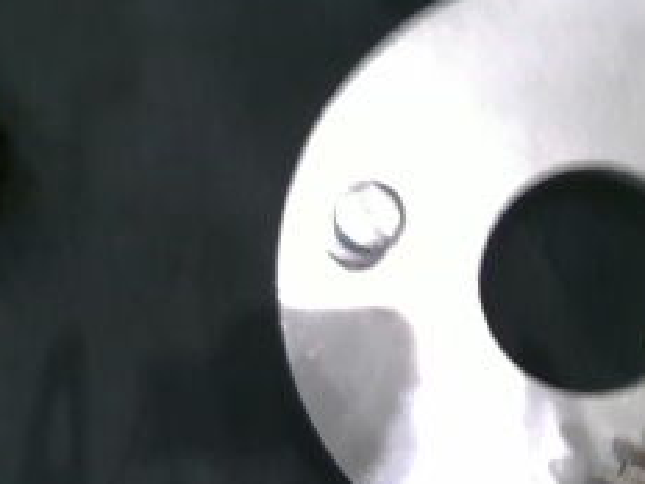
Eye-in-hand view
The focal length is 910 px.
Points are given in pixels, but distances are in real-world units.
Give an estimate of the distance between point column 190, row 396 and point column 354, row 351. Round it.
0.04 metres.

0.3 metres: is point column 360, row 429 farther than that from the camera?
No.

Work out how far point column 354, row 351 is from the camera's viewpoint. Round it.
0.20 metres.

